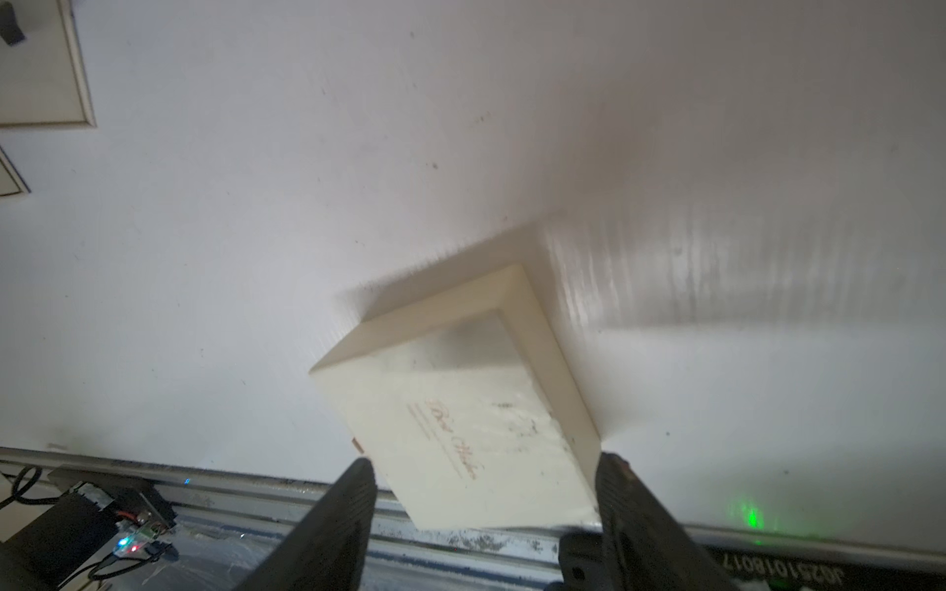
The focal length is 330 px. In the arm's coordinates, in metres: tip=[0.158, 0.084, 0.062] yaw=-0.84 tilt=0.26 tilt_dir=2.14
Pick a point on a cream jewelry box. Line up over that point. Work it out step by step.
Cream jewelry box: pixel (449, 390)
Where the gripper would land: (495, 414)
Error right in the image ≈ -0.017 m
Error up in the image ≈ 0.007 m
Image right, in the arm's axes = (cos(yaw), sin(yaw)) = (cos(-0.84), sin(-0.84)) = (0.667, -0.745)
Image up, in the arm's axes = (-sin(yaw), cos(yaw)) = (0.745, 0.667)
Move = error right × image right + error up × image up = -0.017 × (0.667, -0.745) + 0.007 × (0.745, 0.667) = (-0.006, 0.017) m
Target = tip + move = (0.158, 0.084) + (-0.006, 0.017) = (0.152, 0.101) m
Length of the move = √((-0.006)² + 0.017²) = 0.018 m
Lined up before moving (within 0.02 m)? 0.018 < 0.02, so yes
